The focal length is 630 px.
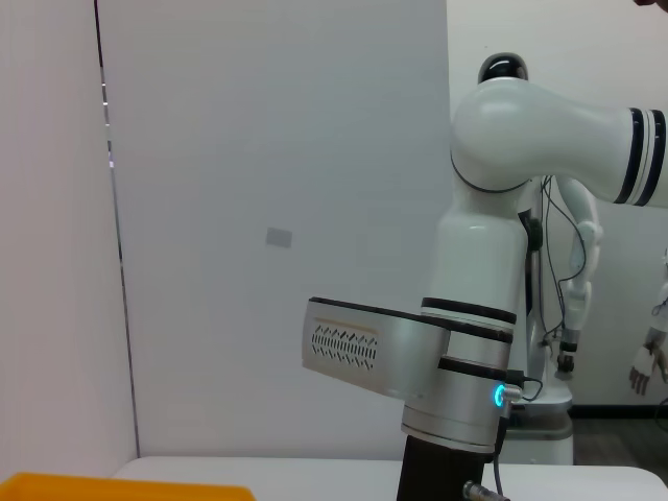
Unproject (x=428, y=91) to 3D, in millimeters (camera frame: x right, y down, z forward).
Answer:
(110, -176, 694)

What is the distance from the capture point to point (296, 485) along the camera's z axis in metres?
0.686

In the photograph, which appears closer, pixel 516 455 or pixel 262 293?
pixel 262 293

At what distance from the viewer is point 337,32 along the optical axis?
0.699m

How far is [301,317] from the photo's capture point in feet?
2.445

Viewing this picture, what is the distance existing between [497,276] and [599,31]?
2.246m

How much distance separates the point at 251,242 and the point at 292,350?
13.7cm

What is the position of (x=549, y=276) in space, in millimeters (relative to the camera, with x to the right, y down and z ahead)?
(821, 85, 2358)

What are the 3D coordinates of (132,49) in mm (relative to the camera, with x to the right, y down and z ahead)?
(-222, -233, 733)

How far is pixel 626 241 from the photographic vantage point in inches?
100.30

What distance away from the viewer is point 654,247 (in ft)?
8.307

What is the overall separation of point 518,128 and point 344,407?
44.2 centimetres

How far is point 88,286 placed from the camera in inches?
27.75

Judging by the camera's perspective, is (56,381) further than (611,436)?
No

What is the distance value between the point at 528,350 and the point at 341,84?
6.310ft

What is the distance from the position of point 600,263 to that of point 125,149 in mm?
2274

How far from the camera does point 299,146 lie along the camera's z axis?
2.374 ft

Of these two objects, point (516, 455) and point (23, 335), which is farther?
point (516, 455)

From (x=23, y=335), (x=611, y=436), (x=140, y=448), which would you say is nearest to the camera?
(x=23, y=335)

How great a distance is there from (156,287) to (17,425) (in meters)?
0.227

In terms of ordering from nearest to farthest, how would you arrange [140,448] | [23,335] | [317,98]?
[23,335]
[317,98]
[140,448]

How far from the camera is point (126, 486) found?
448 millimetres

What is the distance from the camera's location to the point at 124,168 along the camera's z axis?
29.67 inches
